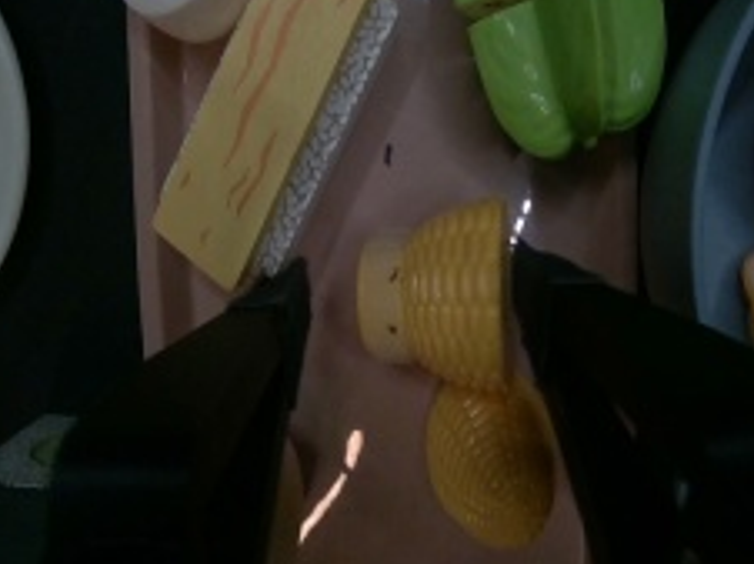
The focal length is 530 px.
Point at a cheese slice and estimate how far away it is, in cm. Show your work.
Pixel: (265, 88)
Opposite edges: (219, 69), (316, 113)
Apparent size = √((316 − 219)² + (113 − 69)²) = 107 px
Actual size ≈ 2.8 cm
Depth = focal length × actual size ÷ apparent size = 530 × 2.8 ÷ 107 = 13.9 cm
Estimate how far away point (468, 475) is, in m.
0.153
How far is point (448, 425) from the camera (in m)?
0.159
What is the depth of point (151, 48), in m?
0.162
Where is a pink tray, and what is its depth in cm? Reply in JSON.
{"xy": [201, 305], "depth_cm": 17.6}
